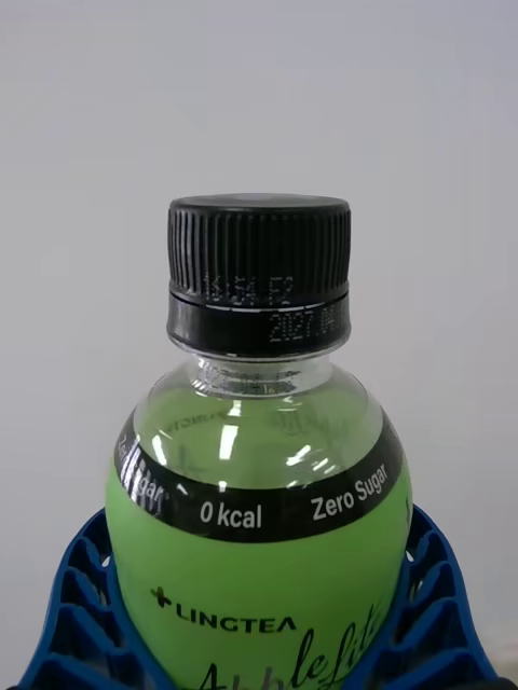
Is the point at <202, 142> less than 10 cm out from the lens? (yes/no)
No
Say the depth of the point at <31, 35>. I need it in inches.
Approximately 12.6 in
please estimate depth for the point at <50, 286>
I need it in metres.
Approximately 0.333 m
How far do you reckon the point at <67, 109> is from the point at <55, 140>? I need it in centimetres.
Approximately 2.5 cm
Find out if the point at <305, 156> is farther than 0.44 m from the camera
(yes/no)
No
